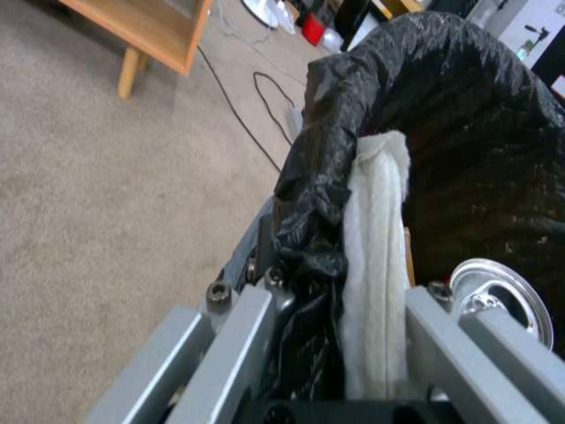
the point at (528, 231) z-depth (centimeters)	19.2
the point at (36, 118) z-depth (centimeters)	63.5
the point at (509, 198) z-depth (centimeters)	19.4
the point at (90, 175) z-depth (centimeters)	63.8
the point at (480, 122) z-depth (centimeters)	17.7
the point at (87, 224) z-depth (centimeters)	57.9
